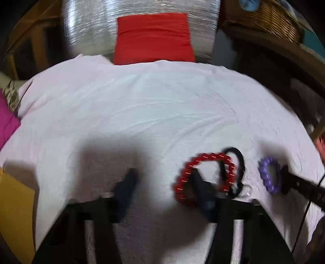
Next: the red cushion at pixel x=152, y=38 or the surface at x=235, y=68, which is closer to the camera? The red cushion at pixel x=152, y=38.
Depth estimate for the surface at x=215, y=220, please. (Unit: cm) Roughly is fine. ~6cm.
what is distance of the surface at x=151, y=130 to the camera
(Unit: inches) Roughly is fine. ~6in.
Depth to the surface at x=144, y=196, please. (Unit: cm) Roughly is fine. ~11cm.
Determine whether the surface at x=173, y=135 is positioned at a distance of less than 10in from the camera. Yes.
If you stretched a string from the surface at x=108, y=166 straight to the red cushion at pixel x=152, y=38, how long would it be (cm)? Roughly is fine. ~61cm.
